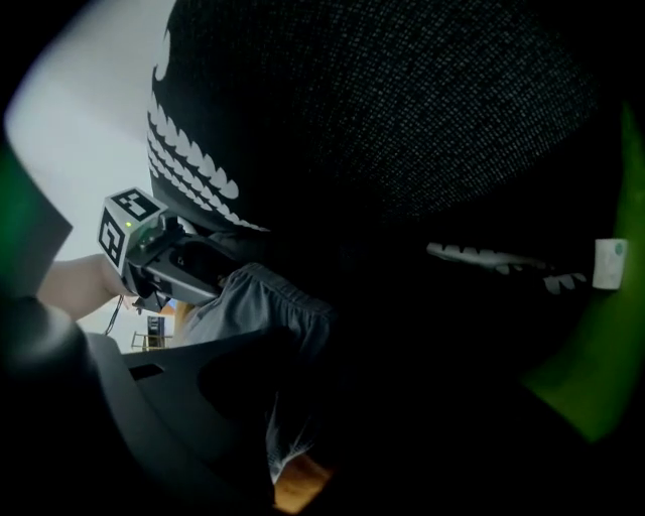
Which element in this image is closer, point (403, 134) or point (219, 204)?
point (403, 134)

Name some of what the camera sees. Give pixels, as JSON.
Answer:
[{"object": "waistband", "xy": [286, 289]}]

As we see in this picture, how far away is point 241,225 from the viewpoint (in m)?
0.24

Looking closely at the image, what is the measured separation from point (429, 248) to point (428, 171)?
0.292 feet

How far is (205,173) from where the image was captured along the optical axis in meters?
0.13

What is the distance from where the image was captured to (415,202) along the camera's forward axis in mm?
85

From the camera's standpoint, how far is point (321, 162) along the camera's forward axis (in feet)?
0.28

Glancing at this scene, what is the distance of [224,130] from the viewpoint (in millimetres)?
74

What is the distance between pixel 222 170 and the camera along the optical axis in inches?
4.53

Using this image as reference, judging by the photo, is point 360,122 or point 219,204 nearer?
point 360,122

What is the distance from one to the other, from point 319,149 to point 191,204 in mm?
298

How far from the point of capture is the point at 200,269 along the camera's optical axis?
177mm

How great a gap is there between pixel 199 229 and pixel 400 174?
568 mm

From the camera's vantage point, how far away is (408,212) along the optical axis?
3.73 inches

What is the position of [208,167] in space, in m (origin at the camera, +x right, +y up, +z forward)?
(-0.112, 0.086, 0.116)

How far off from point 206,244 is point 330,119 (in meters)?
0.22

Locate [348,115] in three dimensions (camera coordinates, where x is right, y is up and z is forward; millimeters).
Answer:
(11, 63, 54)
